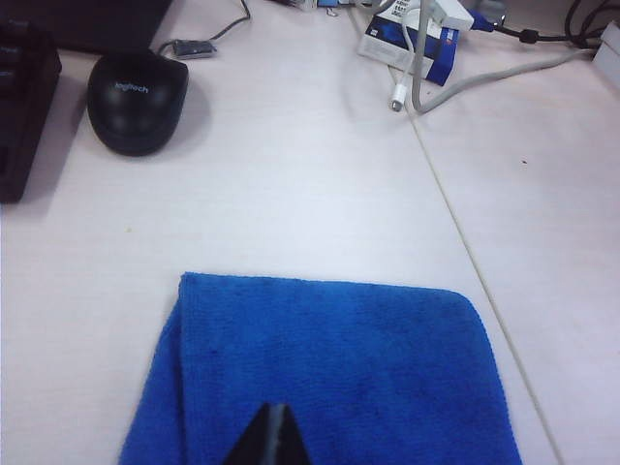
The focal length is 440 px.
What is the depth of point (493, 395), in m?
0.216
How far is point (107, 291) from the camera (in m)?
0.229
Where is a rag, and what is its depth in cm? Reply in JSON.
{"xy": [328, 367], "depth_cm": 20.9}
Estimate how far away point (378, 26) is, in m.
0.467
